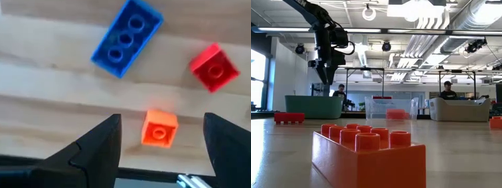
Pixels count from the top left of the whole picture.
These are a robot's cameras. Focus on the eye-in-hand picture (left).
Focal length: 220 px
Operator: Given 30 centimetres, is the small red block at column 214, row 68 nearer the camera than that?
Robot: Yes.
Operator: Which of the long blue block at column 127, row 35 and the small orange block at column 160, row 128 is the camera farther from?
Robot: The small orange block lies farther out.
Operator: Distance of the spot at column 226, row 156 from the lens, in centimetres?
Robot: Close to 8.0 centimetres.
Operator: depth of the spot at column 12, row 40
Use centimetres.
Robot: It's about 21.5 centimetres away.
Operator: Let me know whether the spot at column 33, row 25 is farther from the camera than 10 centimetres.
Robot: Yes.
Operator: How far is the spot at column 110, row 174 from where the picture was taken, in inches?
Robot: Approximately 3.4 inches.
